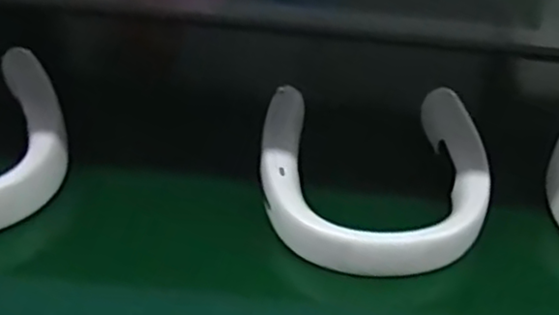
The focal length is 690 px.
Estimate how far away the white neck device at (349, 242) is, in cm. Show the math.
Endpoints: (260, 180), (490, 180)
Physical size ≈ 19.7 cm
Size in pixels = 490 − 260 = 230 px
Distance from the camera = focal length × physical size / size in pixels = 690 × 19.7 / 230 = 59.1 cm
